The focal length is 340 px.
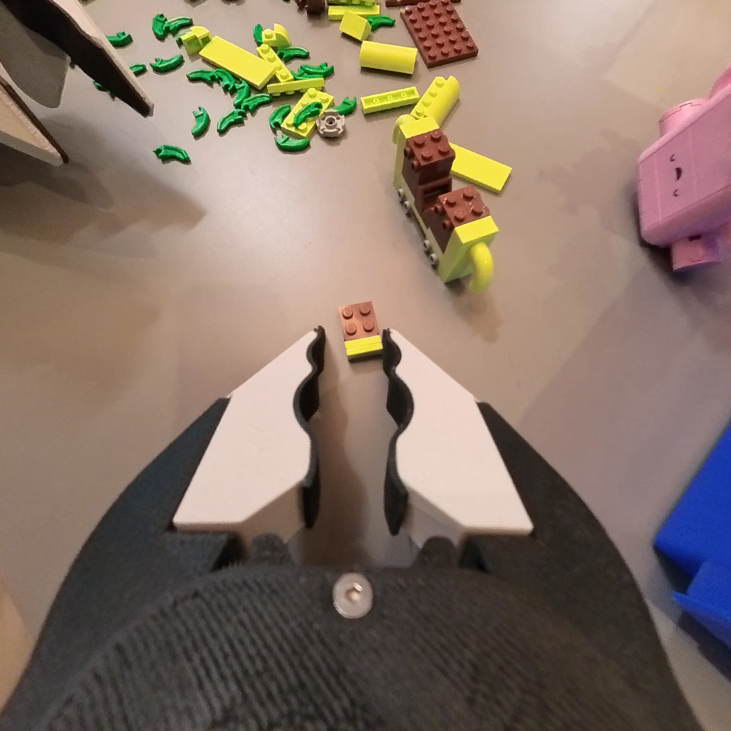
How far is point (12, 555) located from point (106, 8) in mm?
315

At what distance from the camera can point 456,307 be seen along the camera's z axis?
16.2 cm

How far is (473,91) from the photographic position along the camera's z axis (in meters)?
0.20

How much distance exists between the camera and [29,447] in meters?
0.14

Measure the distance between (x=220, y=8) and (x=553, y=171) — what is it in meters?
0.23

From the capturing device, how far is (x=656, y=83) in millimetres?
199

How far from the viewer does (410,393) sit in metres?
0.10

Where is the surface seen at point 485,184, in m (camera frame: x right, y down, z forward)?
(0.062, -0.094, 0.177)

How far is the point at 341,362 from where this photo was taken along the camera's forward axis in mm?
153

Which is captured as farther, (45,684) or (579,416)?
(579,416)

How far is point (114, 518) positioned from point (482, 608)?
0.216ft

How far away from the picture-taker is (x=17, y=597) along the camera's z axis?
12.5 centimetres

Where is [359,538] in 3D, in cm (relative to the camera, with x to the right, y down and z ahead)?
(-0.3, 6.9, 13.5)

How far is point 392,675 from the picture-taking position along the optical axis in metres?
0.04

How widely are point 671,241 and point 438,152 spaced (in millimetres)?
117

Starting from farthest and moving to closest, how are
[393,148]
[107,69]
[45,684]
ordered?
1. [393,148]
2. [107,69]
3. [45,684]

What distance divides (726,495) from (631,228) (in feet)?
0.41

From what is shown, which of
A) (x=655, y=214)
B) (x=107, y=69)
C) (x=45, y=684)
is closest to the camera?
(x=45, y=684)

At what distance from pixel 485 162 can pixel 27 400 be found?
0.25 m

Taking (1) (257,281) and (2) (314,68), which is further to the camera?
(2) (314,68)

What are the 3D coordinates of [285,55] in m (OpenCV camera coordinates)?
(-0.048, -0.184, 0.197)

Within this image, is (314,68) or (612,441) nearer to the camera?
(612,441)

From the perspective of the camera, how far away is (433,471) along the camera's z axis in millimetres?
74
